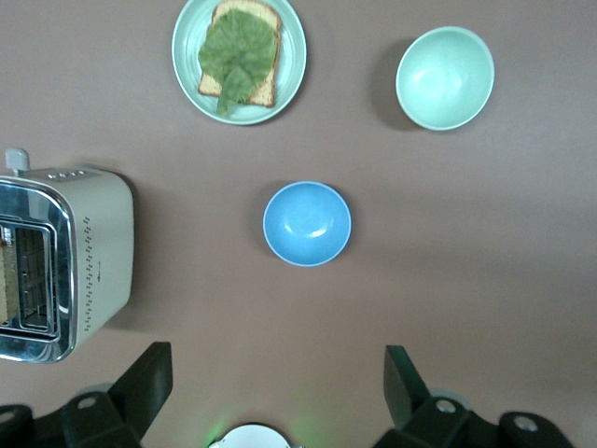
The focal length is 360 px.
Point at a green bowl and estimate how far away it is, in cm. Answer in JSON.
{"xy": [446, 72], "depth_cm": 54.0}
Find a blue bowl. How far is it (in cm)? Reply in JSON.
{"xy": [308, 223], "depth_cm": 60.1}
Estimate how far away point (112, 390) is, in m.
0.117
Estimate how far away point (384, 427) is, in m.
0.701
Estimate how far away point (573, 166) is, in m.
0.576
